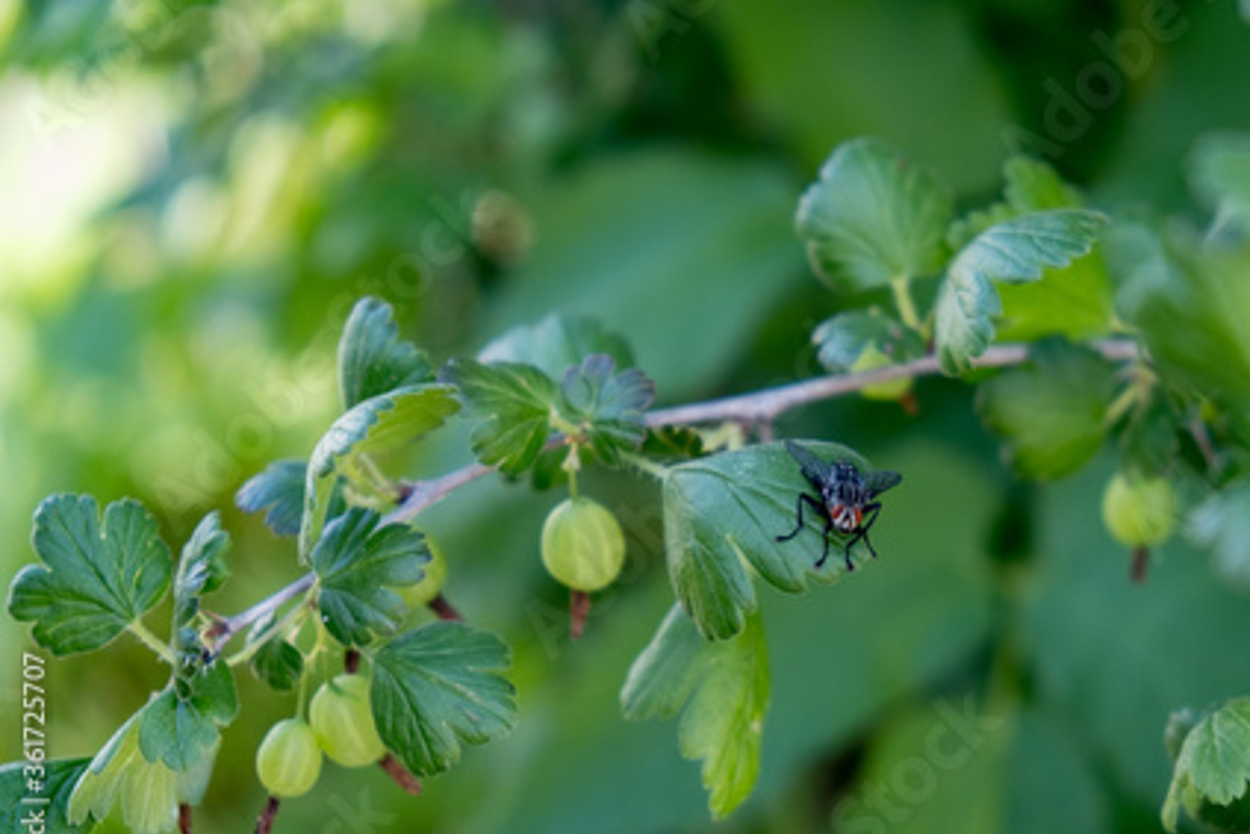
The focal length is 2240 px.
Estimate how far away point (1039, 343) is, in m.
0.261
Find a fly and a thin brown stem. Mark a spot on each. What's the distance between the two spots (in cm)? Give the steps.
Fly: at (841, 499), depth ~ 23.0 cm
Thin brown stem: at (673, 419), depth ~ 24.0 cm
Gap across the image ~ 1.9 cm
Depth gap = 24.0 - 23.0 = 1.0 cm
Straight-line distance = sqrt(gap across the image**2 + depth gap**2) = sqrt(1.9**2 + 1.0**2) = 2.1 cm
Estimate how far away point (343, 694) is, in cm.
23.7
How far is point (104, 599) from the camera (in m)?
0.244
